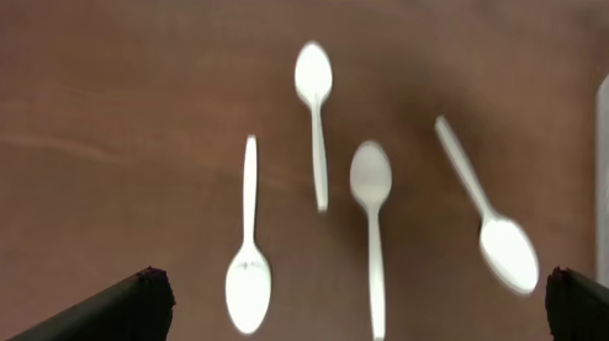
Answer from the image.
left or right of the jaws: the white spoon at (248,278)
left
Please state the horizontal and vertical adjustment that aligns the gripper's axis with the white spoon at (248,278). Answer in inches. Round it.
3 to the left and 7 down
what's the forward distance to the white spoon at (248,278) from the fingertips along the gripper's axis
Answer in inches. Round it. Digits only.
7
